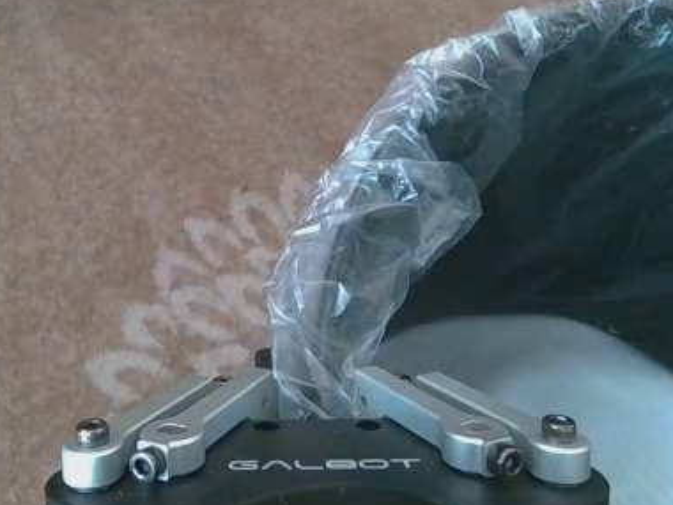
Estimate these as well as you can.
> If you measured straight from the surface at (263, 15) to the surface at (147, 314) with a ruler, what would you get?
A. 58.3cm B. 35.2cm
B.
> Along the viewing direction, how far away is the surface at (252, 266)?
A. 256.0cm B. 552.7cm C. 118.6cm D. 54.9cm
D.
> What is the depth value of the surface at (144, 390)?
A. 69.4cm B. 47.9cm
B.
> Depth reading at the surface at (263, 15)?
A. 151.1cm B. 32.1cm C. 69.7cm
C.
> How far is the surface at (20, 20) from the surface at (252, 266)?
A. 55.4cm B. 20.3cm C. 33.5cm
C.
